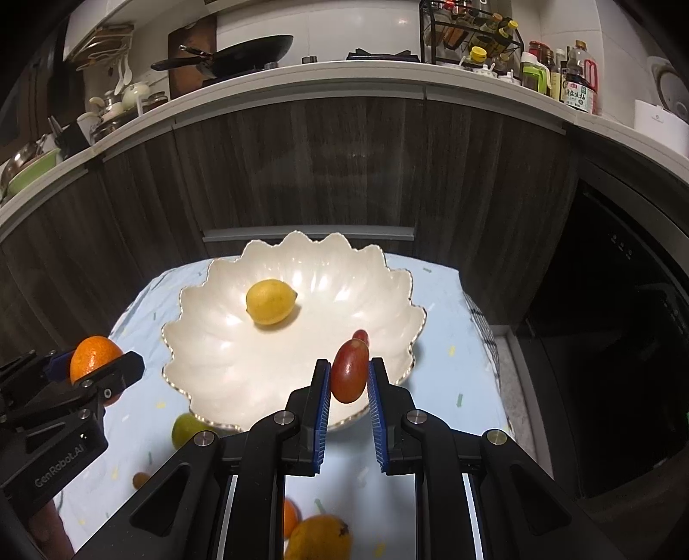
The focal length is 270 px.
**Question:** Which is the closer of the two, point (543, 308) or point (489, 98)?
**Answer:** Point (489, 98)

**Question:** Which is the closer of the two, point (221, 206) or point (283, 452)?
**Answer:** Point (283, 452)

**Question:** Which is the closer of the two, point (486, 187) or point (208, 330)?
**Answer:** Point (208, 330)

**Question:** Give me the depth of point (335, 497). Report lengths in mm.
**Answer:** 182 mm

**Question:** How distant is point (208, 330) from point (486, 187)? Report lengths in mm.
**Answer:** 609 mm

